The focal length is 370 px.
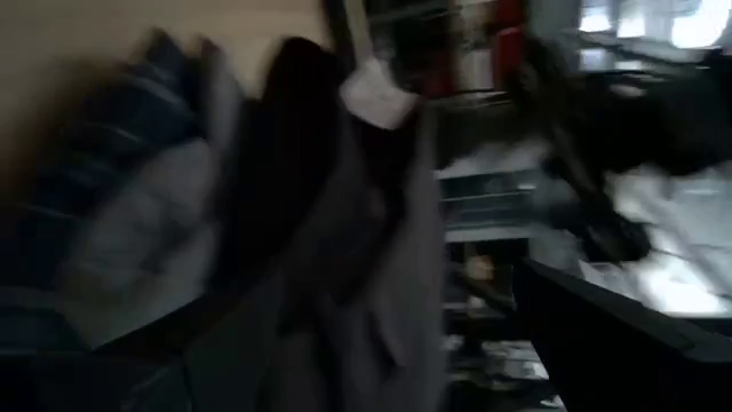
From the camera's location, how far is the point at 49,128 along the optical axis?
15.5cm

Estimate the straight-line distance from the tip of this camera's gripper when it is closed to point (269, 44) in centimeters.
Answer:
30.6

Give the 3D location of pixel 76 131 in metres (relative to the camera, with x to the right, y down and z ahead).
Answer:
(-0.127, -0.034, 0.159)

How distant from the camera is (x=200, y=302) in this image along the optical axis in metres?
0.073

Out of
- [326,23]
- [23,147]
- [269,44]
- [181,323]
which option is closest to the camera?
[181,323]

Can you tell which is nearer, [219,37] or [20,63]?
[20,63]

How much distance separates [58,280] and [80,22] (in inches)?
4.70

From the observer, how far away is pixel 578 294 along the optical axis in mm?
79

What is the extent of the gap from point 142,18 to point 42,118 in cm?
8.7

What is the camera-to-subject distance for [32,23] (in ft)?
0.497

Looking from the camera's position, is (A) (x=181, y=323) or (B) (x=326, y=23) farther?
(B) (x=326, y=23)

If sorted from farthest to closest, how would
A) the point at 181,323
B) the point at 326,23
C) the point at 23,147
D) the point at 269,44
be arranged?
the point at 326,23 > the point at 269,44 > the point at 23,147 > the point at 181,323

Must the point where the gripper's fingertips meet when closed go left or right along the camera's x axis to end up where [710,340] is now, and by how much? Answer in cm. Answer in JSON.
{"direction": "right", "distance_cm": 4.6}

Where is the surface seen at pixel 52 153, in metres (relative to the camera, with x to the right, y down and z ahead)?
(-0.133, -0.023, 0.154)

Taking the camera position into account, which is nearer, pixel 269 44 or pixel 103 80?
pixel 103 80

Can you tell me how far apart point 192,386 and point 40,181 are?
13.9cm

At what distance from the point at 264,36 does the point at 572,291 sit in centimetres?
33.9

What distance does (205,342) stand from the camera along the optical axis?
0.063m

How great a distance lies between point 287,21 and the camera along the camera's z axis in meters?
0.383

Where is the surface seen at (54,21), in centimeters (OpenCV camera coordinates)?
(-13.7, -8.2, 16.0)

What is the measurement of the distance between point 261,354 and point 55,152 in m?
0.138

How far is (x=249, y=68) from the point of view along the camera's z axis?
30.7cm

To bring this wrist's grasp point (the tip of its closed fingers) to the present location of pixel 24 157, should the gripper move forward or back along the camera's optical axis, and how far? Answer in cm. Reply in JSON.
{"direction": "forward", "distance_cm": 3.6}

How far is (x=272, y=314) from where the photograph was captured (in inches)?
3.73

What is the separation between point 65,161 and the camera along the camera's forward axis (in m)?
0.151

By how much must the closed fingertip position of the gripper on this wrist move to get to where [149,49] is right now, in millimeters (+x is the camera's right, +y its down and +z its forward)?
(-129, -105, 88)
